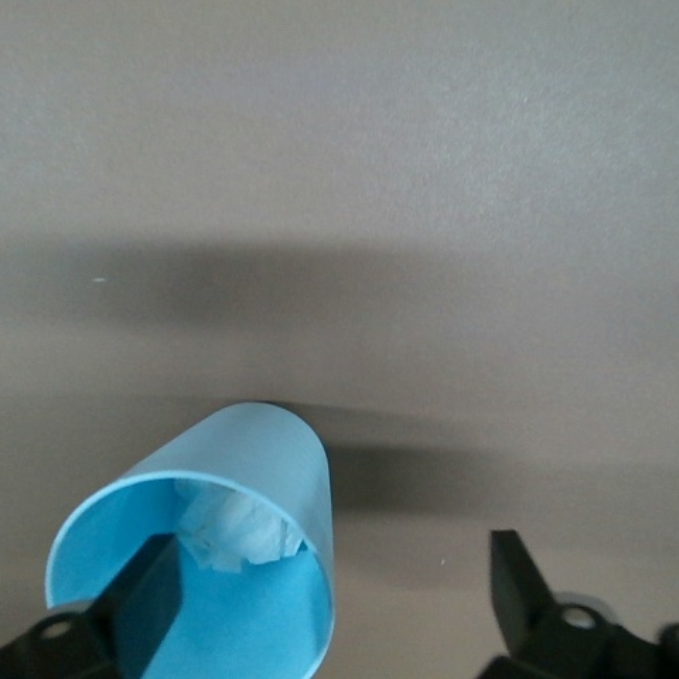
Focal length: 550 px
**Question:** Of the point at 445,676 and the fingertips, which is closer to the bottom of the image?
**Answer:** the point at 445,676

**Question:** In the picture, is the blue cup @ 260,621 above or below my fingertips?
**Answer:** below

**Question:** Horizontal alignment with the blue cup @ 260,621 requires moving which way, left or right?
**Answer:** left

